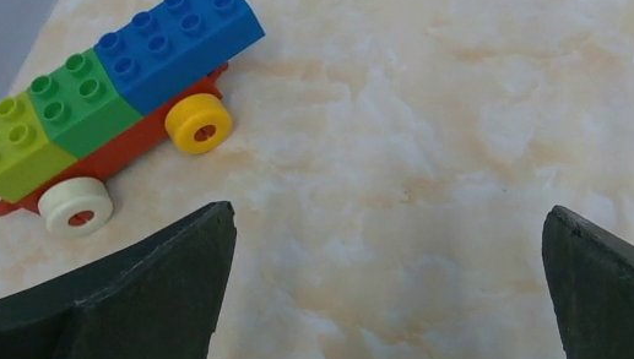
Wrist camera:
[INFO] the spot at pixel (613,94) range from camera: 22 centimeters.
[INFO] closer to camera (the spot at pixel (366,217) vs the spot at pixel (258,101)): The spot at pixel (366,217).
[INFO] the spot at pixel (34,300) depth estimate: 9 centimeters.
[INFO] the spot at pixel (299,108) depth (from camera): 25 centimeters.
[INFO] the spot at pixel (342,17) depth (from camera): 27 centimeters.
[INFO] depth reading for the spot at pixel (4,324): 7 centimeters.
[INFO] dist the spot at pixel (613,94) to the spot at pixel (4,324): 23 centimeters.
